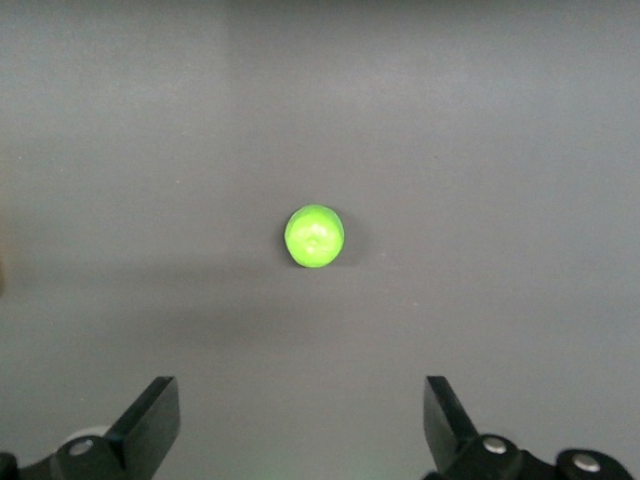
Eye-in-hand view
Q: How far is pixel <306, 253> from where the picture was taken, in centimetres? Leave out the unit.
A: 50.6
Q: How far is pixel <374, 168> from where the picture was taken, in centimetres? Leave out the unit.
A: 55.2
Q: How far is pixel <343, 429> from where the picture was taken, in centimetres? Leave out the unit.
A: 63.9
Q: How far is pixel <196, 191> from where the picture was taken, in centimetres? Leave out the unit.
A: 55.9
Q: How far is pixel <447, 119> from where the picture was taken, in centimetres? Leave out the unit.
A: 53.9
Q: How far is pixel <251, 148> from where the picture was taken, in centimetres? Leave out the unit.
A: 54.7
